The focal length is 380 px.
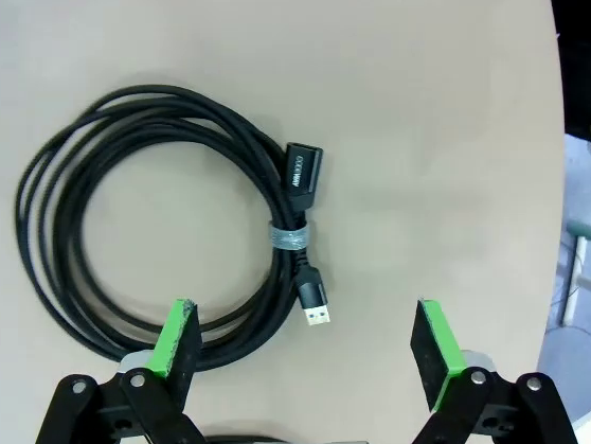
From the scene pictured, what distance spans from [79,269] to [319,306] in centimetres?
13.5

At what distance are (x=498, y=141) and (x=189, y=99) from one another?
0.191m

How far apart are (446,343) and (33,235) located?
21.4 centimetres

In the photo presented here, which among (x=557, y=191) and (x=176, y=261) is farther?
(x=557, y=191)

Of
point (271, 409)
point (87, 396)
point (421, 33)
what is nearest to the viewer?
point (87, 396)

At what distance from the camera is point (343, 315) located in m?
0.228

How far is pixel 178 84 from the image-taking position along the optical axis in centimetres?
18.3

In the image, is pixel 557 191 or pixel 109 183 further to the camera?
pixel 557 191

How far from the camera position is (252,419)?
23.5 cm

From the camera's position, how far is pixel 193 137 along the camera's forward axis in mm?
181

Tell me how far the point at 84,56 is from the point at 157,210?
0.095m

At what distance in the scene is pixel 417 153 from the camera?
21.4 centimetres

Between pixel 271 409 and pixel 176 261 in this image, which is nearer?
pixel 176 261

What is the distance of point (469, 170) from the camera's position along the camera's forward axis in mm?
223

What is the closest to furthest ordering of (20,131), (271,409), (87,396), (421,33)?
(87,396), (20,131), (421,33), (271,409)

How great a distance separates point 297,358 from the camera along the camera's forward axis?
0.229 meters

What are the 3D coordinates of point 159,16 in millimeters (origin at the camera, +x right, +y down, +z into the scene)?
(-72, -108, 173)

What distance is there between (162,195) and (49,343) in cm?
12.5

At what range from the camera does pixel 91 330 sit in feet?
0.634

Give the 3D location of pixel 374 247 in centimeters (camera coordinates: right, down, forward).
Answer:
(4.6, 1.5, 22.2)

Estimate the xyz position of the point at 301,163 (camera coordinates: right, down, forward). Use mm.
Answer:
(3, -27, 180)

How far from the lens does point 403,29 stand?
197mm

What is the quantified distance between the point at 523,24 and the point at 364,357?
255mm
